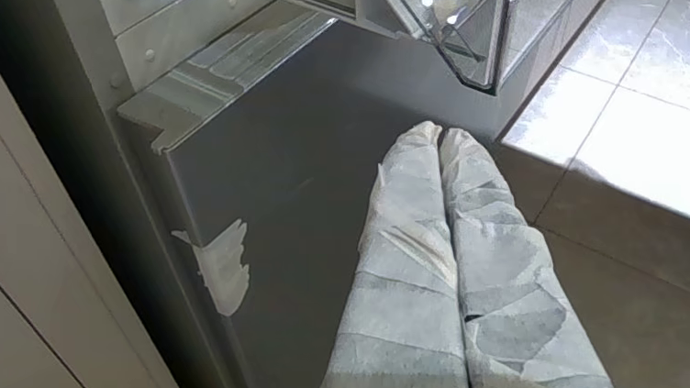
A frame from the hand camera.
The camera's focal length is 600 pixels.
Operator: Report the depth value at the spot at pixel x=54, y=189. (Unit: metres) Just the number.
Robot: 0.474
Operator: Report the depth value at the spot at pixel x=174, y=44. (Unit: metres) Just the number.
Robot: 0.466
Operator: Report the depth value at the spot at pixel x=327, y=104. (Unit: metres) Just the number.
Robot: 0.568
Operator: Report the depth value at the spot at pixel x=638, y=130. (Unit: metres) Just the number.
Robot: 1.393
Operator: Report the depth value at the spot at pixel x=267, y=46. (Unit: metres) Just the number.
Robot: 0.494
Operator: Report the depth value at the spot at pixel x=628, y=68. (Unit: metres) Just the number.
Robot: 1.531
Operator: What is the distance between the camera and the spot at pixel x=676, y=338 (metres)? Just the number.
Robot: 1.075
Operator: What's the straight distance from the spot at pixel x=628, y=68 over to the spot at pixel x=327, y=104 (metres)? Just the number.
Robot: 1.262
